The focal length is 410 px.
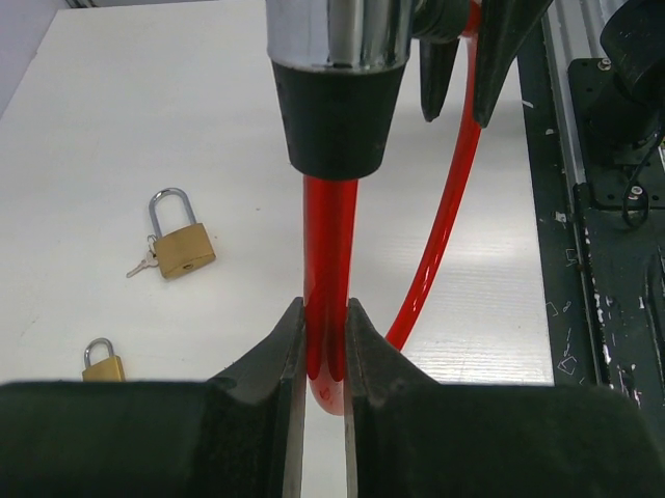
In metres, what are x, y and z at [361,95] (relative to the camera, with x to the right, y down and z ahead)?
(0.004, -0.026, 0.067)

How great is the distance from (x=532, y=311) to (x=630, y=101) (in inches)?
8.64

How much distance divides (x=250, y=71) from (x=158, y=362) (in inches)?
15.27

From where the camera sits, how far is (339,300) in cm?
10.8

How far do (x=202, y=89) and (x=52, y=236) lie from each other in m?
0.261

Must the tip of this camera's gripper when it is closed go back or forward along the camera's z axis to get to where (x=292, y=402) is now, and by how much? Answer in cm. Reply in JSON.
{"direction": "back", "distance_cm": 7.3}

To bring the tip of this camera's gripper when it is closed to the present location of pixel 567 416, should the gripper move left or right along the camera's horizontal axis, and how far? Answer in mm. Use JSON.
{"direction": "right", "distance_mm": 22}

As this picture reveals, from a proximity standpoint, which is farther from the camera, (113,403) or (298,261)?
(298,261)

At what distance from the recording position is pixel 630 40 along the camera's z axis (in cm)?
33.2

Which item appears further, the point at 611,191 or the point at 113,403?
the point at 611,191

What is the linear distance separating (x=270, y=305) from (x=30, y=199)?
1.149 ft

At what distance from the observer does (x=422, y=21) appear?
0.338 ft

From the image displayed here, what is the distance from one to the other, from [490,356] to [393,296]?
0.103 m

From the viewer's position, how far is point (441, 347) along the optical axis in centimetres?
36.8

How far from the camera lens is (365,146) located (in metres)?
0.075

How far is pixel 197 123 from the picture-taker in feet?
1.688

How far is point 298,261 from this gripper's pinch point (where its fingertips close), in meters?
0.272

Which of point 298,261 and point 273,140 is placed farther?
point 273,140

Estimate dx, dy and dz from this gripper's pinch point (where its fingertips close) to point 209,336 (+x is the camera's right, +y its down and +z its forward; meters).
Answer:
(-0.121, 0.063, 0.249)

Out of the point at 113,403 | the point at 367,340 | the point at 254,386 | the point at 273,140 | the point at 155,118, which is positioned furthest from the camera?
the point at 155,118

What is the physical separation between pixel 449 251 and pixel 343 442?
20.5cm

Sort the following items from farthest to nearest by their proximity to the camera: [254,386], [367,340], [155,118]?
[155,118], [367,340], [254,386]

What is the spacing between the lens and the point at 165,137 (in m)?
0.512

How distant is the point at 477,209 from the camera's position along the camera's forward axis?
41.9 cm

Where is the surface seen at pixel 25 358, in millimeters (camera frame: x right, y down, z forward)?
(-321, 108, 413)

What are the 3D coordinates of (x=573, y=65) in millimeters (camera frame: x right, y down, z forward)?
(279, -222, 469)

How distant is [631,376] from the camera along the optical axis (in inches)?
13.32
